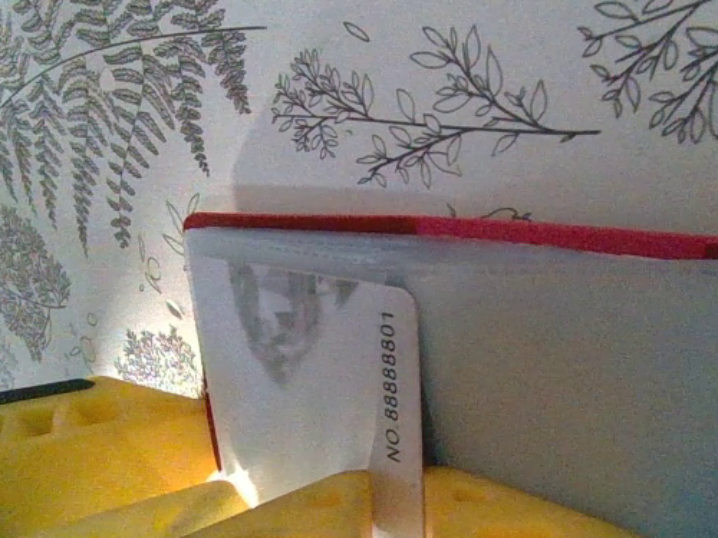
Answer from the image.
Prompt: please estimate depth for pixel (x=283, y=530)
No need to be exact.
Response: 0.07 m

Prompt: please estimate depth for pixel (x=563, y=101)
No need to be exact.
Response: 0.07 m

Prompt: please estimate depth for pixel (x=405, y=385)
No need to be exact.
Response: 0.08 m

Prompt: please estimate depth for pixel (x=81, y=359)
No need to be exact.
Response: 0.19 m

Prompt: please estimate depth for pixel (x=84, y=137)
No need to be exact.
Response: 0.15 m

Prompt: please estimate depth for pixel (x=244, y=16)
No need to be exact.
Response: 0.11 m

